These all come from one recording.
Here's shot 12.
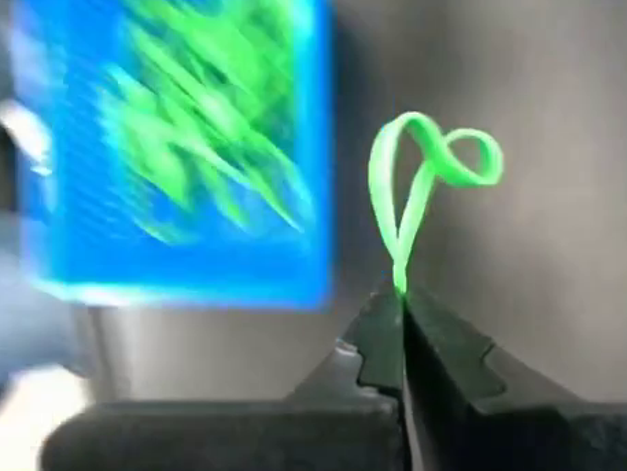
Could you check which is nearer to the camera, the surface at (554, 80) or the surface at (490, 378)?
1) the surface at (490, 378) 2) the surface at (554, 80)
1
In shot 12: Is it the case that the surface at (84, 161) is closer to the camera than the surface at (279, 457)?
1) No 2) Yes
1
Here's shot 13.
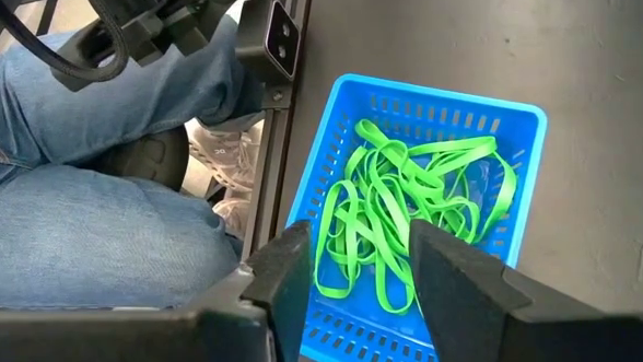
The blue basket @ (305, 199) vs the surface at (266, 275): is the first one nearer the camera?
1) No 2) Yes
1
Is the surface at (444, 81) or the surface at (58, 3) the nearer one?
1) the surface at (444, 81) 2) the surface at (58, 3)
1
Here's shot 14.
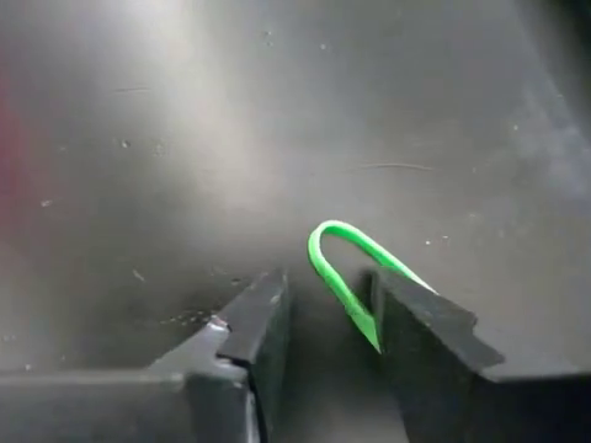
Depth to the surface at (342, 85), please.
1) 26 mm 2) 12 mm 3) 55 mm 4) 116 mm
4
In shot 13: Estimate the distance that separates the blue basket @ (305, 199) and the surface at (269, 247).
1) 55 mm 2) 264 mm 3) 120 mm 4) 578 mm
3
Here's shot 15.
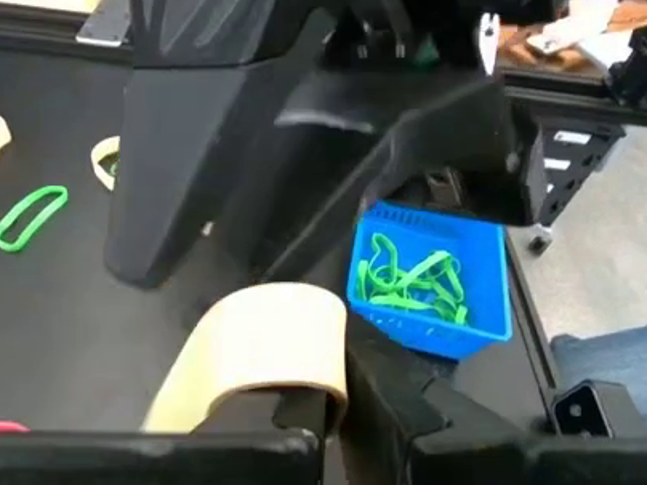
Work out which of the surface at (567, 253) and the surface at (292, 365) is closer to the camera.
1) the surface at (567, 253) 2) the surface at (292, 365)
2
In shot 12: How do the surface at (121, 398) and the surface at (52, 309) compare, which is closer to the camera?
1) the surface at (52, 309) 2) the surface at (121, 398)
2
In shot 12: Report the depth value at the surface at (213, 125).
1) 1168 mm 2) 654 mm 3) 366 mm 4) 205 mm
4
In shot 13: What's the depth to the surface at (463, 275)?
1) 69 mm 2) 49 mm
1
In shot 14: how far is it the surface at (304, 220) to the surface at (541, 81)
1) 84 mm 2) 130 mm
1
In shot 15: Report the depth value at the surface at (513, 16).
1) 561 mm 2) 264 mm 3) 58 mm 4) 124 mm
4
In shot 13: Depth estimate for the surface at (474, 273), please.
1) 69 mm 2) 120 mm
1
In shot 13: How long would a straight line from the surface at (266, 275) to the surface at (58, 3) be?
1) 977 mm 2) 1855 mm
2
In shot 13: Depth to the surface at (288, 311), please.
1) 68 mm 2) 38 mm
1
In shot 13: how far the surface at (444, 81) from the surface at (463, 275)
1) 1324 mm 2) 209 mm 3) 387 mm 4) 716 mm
2
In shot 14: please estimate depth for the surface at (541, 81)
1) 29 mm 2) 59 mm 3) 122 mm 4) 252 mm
3
